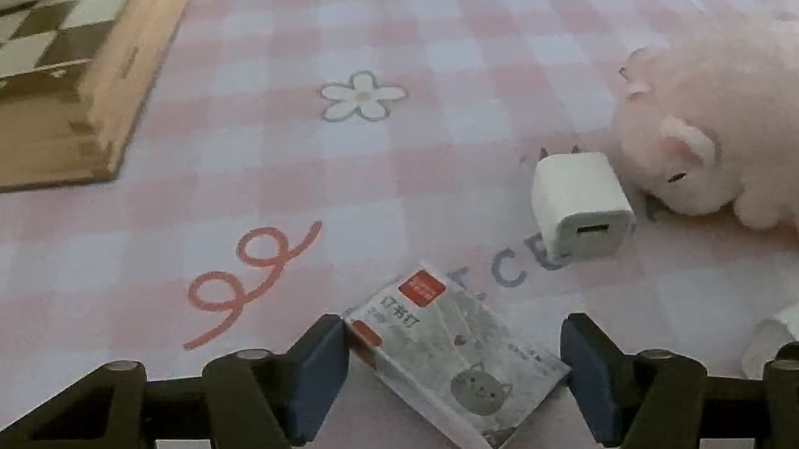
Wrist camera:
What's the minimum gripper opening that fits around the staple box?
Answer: 0.032m
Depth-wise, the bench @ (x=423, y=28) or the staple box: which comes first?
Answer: The staple box
